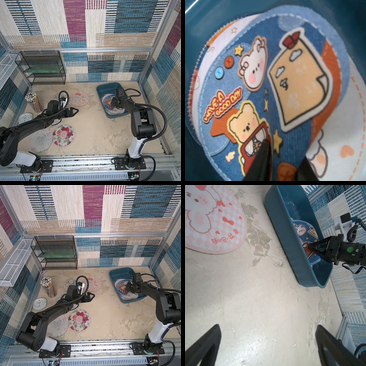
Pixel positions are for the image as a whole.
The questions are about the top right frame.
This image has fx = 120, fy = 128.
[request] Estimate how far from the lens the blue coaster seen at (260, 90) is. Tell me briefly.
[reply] Maybe 11.1 cm.
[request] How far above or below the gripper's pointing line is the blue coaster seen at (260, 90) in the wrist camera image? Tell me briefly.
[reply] 3.1 cm up in the wrist view.
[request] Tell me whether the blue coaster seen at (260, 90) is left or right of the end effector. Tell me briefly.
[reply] For the blue coaster seen at (260, 90), it's left.
